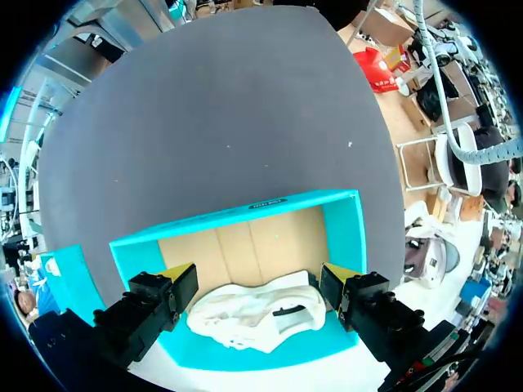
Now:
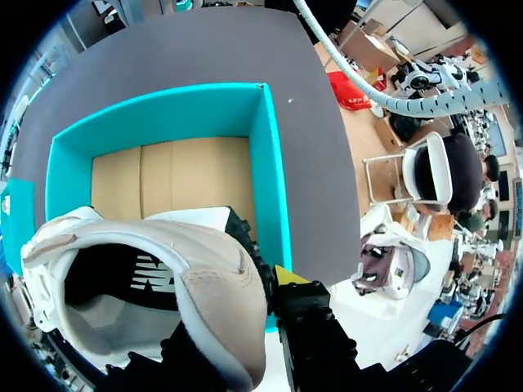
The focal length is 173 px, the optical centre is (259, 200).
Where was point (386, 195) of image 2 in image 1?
[420, 177]
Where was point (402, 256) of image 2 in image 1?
[436, 247]
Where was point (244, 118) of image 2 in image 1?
[325, 202]
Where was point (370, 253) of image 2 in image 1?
[408, 245]
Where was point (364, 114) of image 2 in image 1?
[391, 96]
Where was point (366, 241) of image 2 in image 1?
[406, 233]
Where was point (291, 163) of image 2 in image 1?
hidden
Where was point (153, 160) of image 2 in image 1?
[231, 237]
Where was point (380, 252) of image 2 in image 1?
[417, 244]
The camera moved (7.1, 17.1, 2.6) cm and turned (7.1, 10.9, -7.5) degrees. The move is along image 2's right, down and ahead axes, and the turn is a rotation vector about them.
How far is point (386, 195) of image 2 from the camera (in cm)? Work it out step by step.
In image 1: (420, 177)
Lens distortion: too large to triangulate
Estimated depth: about 130.5 cm
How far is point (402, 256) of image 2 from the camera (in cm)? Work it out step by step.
In image 1: (436, 247)
Lens distortion: too large to triangulate
Estimated depth: about 68.8 cm
